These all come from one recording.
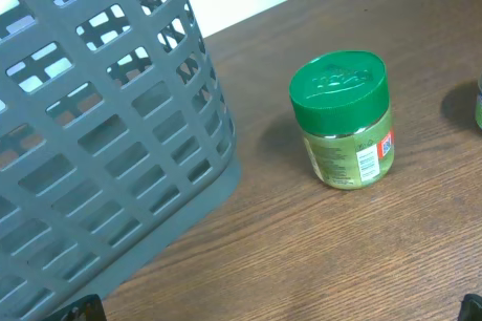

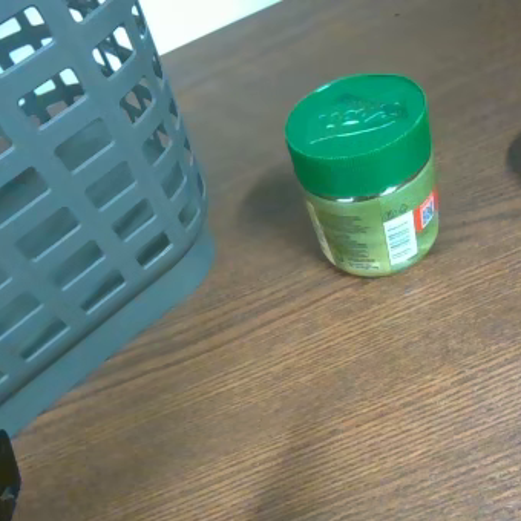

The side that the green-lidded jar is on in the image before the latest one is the right.
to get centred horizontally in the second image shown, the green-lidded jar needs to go left.
